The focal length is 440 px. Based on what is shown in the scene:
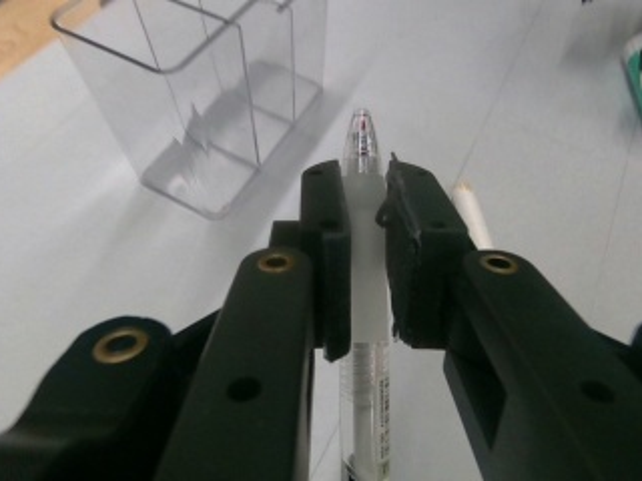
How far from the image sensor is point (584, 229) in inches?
9.75

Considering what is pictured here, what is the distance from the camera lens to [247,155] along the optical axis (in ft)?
0.791

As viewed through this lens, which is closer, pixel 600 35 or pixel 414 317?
pixel 414 317

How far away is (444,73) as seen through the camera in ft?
1.021

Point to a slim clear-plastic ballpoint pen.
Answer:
(366, 291)

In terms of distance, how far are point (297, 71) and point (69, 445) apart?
9.29 inches

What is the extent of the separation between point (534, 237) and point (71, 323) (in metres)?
0.249

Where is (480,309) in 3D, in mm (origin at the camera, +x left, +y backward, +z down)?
(-26, -70, 11)

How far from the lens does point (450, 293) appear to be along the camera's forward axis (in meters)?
0.083

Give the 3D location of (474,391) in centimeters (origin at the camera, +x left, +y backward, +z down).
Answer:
(-2.7, -7.6, 2.7)

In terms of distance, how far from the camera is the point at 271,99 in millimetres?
236

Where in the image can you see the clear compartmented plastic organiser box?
(209,111)

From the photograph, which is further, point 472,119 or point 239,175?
point 472,119

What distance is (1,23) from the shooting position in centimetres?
35.7

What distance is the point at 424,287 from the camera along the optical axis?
0.085 metres

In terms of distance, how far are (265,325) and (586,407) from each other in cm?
4.3

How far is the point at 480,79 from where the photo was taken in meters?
0.309

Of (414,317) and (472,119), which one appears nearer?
(414,317)

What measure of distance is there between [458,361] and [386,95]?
24.9 cm
